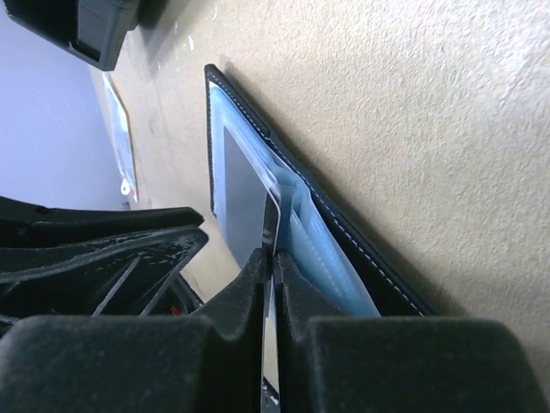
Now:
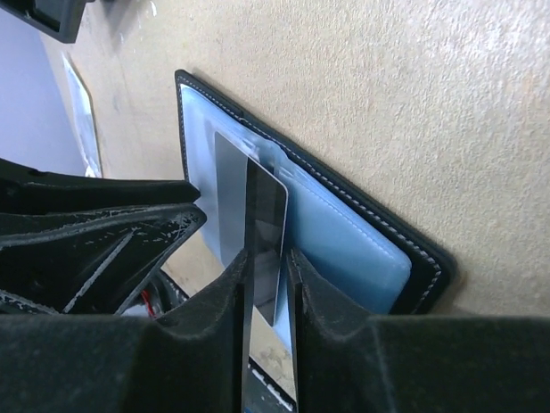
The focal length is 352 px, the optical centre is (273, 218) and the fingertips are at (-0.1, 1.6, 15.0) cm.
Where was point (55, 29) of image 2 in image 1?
[96, 59]
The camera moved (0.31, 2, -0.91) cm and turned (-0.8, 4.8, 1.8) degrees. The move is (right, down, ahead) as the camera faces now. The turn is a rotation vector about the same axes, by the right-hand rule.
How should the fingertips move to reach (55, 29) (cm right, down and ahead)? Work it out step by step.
Match in image 1: (96, 59)
Lens distortion: small
With the camera's turn undone = (96, 59) rotated by (0.8, -4.8, -1.8) degrees = (51, 52)
Parallax in y = 52 - 29 = 23 px
Pixels from centre = 52 - 218 = -166 px
Depth = (focal length * move down - pixels from centre * move ahead) / parallax = (352 * 2 - (-166) * (-0.91)) / 23 = (704 - 151.06) / 23 = 552.94 / 23 = 24.0 cm
Right of the camera: about -15.1 cm
Down from the camera: about -13.1 cm
From the fingertips = (right, down, depth) - fingertips = (-15.1, -13.1, 24.0) - (-0.1, 1.6, 15.0) = (-15.0, -14.7, 9.0) cm
Would closing now pinch that exact spot? no
